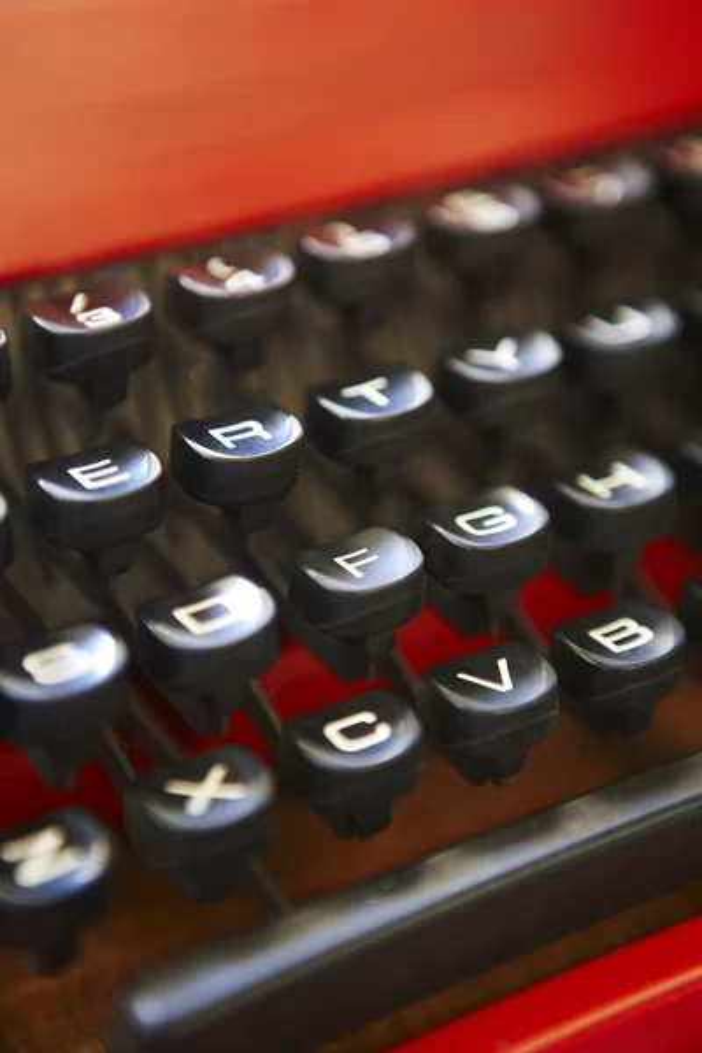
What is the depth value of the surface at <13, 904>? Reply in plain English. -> The surface at <13, 904> sits about 18.1 cm away.
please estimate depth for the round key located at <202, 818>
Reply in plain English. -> Roughly 18.9 cm.
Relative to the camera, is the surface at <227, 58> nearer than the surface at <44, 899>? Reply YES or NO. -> NO
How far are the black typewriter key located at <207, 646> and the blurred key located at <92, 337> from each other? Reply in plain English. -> Close to 3.5 cm.
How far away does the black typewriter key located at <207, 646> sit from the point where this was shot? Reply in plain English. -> Estimated at 19.3 cm.
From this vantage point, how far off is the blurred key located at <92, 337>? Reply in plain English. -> The camera is 20.3 cm from the blurred key located at <92, 337>.
